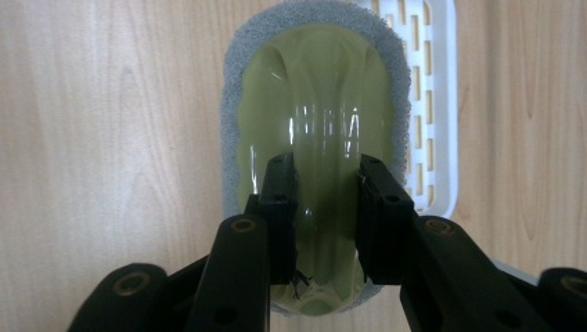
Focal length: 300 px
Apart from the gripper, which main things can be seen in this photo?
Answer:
Green scrubber, white slotted rack, wood-grain surface
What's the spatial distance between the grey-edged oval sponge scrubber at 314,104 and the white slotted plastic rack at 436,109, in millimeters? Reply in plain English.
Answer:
roughly 137mm
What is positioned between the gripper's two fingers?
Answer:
The green scrubber
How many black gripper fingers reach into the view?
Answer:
There are two black gripper fingers.
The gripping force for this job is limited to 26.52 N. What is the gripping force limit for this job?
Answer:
The gripping force limit is 26.52 N.
